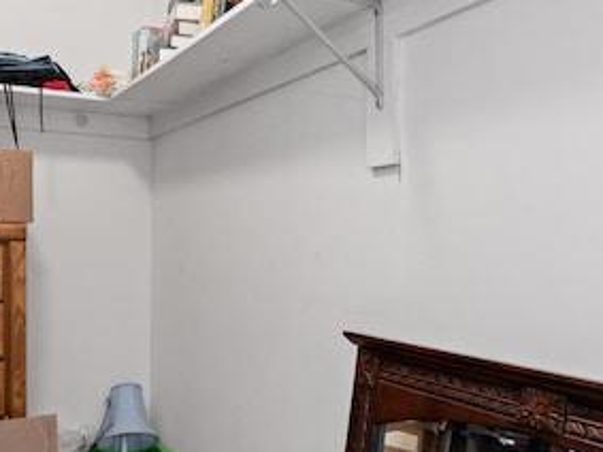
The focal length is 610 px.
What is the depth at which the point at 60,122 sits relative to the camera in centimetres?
258

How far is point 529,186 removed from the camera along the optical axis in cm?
125

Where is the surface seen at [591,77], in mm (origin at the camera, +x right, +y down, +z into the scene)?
(502, -259, 1156)

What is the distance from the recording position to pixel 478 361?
126 centimetres

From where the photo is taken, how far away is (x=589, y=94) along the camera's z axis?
1.16 m

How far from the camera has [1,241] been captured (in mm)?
2080

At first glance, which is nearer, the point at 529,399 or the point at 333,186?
the point at 529,399

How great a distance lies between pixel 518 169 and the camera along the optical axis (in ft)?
4.17

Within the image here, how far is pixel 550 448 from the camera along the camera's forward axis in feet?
3.75

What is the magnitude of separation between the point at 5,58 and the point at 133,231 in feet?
3.07

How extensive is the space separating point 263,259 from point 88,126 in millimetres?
1167

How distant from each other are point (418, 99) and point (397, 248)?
358mm

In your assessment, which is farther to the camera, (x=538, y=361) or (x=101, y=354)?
(x=101, y=354)

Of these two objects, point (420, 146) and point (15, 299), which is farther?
point (15, 299)

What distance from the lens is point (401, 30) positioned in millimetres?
1518

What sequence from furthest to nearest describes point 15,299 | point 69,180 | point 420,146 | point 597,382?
1. point 69,180
2. point 15,299
3. point 420,146
4. point 597,382

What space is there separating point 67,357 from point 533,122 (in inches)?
84.5

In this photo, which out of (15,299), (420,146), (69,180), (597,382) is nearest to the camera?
(597,382)

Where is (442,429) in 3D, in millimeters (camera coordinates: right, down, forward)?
(291, 435, 1328)

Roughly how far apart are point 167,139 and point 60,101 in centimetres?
48

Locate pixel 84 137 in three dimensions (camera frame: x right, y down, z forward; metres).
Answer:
(-0.98, -0.39, 2.64)

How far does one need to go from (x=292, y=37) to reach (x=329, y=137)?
31 centimetres

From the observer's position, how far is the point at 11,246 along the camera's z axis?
209 centimetres
